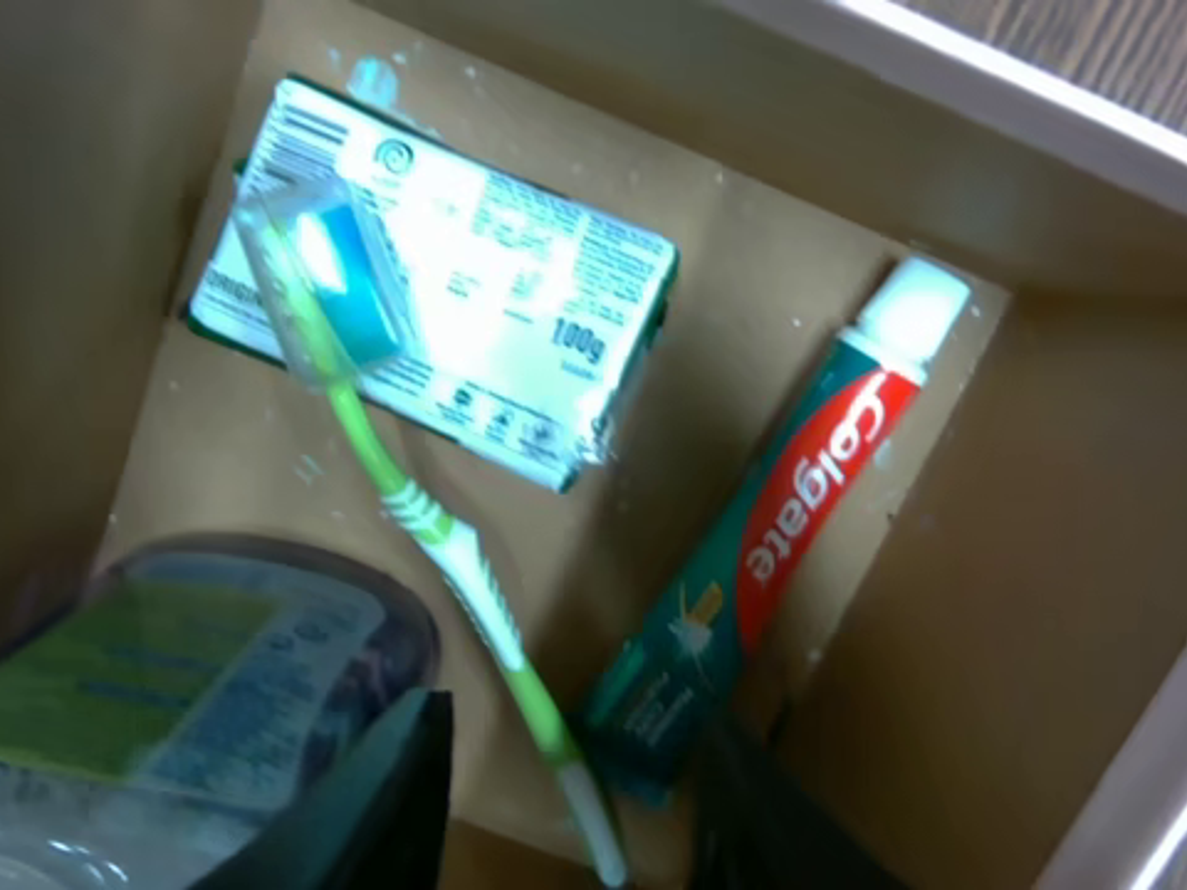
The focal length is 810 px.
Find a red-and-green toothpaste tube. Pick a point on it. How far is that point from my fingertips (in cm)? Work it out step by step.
Where the fingertips would meet: pixel (562, 732), depth ~ 9.5 cm
Red-and-green toothpaste tube: pixel (666, 683), depth ~ 18.7 cm
Ahead = object depth - fingertip depth = 18.7 - 9.5 = 9.2 cm
Right of the fingertips ~ 2.3 cm
Down from the fingertips ~ 2.1 cm
Total distance = sqrt(ahead**2 + right**2 + down**2) = sqrt(9.2**2 + 2.3**2 + 2.1**2) = 9.7 cm
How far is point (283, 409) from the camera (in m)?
0.196
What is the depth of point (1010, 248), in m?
0.141
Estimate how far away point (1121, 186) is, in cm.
9.3
